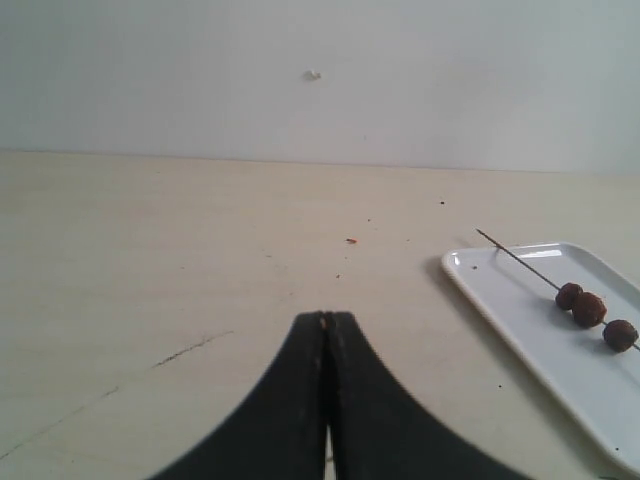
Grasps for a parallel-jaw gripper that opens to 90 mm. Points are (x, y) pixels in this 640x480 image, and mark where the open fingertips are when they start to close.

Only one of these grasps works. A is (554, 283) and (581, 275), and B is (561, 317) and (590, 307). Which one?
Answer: B

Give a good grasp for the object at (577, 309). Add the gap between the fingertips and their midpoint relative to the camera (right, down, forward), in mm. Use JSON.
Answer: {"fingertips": [[567, 326], [610, 317]], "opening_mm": 53, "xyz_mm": [244, 94, 447]}

